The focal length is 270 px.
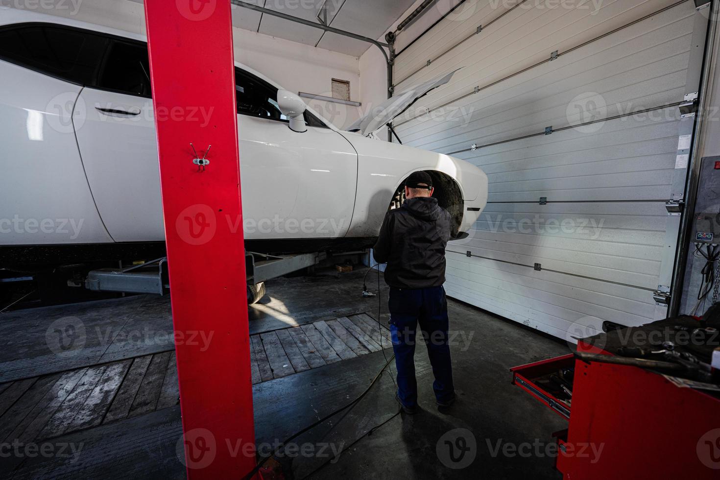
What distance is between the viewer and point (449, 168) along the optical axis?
259cm

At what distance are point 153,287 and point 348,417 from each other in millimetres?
1362

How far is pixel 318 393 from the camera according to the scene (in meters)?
1.88

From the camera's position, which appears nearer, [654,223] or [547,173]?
[654,223]

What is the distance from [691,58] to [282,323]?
402 centimetres

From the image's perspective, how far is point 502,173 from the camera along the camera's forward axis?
128 inches

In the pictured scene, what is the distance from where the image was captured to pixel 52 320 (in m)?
3.12

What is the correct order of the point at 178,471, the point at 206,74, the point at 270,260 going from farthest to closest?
the point at 270,260 → the point at 178,471 → the point at 206,74

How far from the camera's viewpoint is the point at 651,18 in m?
2.09

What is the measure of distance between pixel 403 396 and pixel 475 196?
2020 mm

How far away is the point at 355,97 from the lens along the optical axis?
6.31 metres

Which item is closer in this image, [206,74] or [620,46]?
[206,74]

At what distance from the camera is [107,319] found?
3178 mm

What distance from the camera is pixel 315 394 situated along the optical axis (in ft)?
6.13

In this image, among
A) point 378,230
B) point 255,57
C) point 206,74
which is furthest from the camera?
point 255,57

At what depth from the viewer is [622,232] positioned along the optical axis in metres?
2.31

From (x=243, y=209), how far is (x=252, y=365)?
1.39 m

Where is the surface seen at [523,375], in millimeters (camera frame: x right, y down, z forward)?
(787, 652, 1322)

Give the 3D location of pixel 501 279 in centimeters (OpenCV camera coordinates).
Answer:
(169, 47, 328)

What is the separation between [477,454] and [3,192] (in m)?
2.68

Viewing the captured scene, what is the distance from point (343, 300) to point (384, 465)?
8.10 feet

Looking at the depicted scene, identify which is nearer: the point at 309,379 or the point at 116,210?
the point at 116,210

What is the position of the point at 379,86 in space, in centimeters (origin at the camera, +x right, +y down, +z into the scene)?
(40, -308, 552)
